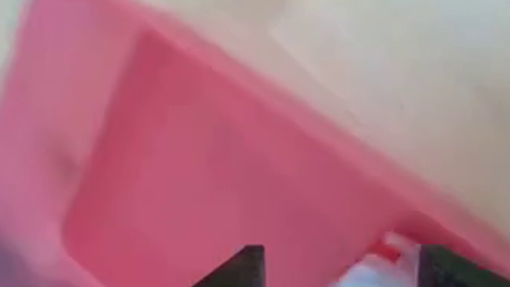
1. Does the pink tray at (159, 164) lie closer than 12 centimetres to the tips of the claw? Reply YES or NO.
NO.
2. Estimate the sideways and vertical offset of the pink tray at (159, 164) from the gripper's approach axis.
Left 8.7 centimetres / down 4.1 centimetres.
